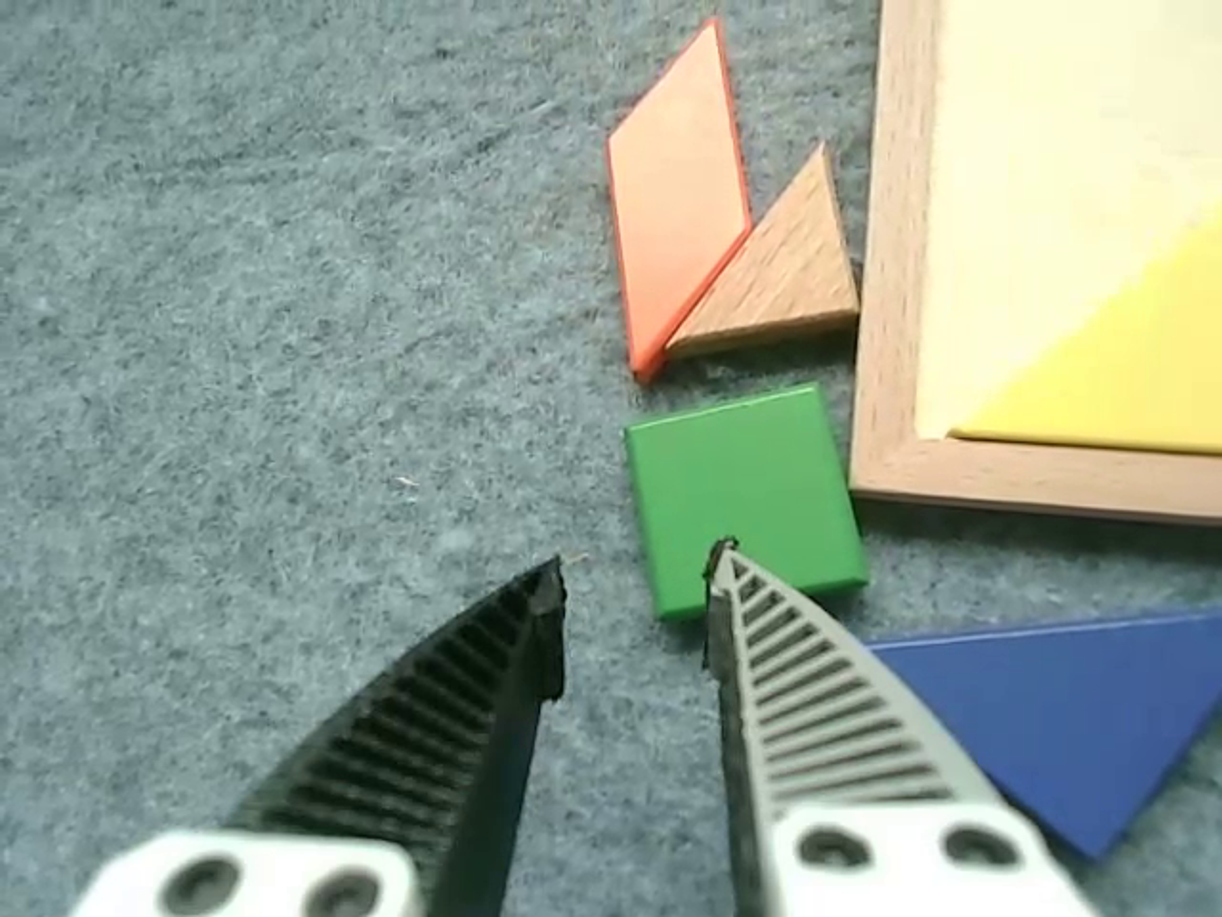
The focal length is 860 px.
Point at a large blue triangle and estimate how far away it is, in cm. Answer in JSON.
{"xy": [1051, 698], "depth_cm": 12.8}
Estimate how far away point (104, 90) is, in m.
0.214
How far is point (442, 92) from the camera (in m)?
0.191
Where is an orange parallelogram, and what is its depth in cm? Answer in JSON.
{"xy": [678, 191], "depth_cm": 16.1}
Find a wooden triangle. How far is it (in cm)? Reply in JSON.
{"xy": [783, 268], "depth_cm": 15.3}
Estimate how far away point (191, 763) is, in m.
0.167
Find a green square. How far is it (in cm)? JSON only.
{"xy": [745, 497], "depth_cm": 14.5}
